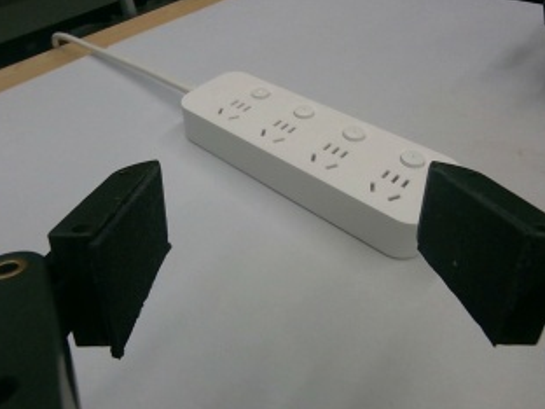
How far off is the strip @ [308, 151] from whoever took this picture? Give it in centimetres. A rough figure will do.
25
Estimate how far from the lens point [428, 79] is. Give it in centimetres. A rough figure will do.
37
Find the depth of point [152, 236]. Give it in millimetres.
99
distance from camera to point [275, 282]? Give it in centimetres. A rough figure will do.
22
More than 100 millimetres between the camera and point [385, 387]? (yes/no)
Yes
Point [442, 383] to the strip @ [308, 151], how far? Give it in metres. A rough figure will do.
0.15
